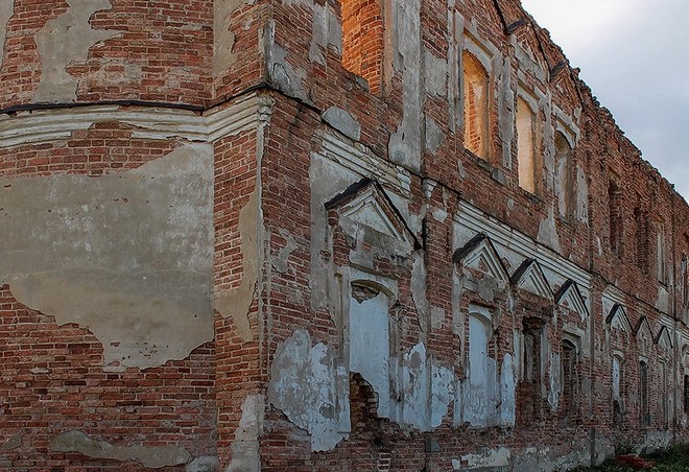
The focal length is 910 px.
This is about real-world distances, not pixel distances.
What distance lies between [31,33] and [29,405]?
354 centimetres

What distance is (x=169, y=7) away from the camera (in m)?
8.77

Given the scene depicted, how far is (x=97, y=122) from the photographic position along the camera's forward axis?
8.47m

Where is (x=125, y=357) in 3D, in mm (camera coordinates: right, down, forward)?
(-1960, 1090, 8143)

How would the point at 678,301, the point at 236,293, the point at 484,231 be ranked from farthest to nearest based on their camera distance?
the point at 678,301 > the point at 484,231 > the point at 236,293

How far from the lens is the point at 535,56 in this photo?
15566mm

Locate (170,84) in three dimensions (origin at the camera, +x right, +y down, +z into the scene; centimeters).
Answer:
(-166, -145, 866)

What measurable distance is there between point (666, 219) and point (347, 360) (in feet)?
56.3

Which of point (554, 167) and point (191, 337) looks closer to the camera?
point (191, 337)

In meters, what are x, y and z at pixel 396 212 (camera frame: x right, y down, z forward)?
(0.58, -0.26, 10.16)

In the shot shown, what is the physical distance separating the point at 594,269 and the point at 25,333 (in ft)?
38.9

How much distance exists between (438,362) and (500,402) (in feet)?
7.11

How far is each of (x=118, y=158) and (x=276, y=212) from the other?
158 centimetres

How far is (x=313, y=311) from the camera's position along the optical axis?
28.2 feet

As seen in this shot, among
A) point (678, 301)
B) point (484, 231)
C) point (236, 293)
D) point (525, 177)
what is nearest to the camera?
point (236, 293)

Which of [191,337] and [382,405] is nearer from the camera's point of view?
[191,337]

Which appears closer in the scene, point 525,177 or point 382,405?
point 382,405

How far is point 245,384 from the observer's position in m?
7.91

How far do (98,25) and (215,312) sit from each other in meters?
2.97

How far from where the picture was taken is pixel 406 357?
10.3 m

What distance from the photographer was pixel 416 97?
436 inches

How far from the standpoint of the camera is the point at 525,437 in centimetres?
1346

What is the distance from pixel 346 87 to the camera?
962 centimetres
